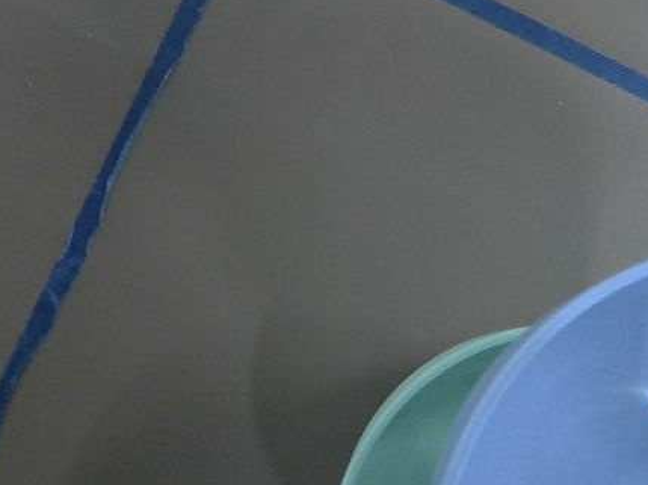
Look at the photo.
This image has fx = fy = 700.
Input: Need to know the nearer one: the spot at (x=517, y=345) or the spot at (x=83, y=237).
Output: spot at (x=517, y=345)
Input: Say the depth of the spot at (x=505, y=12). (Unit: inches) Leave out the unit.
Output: 11.3
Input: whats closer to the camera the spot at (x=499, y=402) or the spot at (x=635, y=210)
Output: spot at (x=499, y=402)
